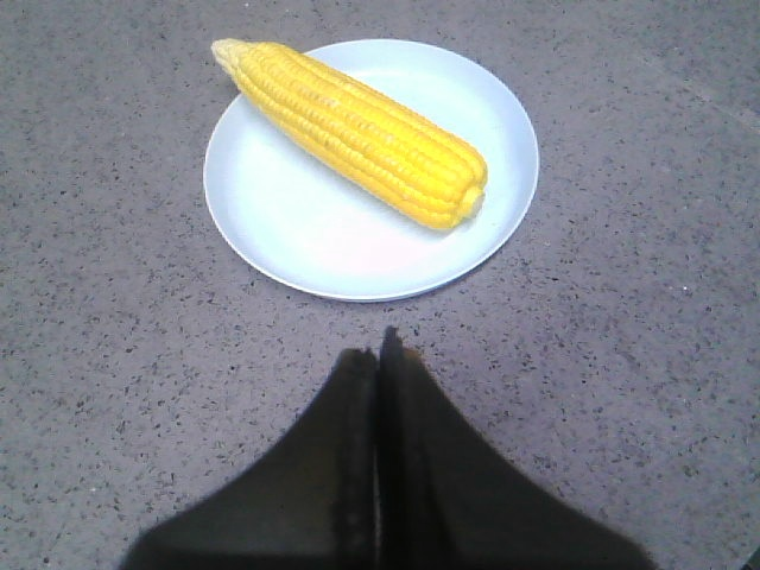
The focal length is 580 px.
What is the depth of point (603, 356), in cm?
27.4
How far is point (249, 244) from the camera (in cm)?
30.3
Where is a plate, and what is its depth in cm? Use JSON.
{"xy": [315, 232], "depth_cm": 31.6}
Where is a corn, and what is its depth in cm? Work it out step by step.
Position in the image: (420, 169)
Edge pixels: (325, 162), (368, 87)
Span in pixels = √((368 - 325)² + (162 - 87)²) = 86 px
Actual span ≈ 4.5 cm
Distance from the camera = focal length × actual span / span in pixels = 580 × 4.5 / 86 = 30.3 cm
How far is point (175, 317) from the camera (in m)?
0.30
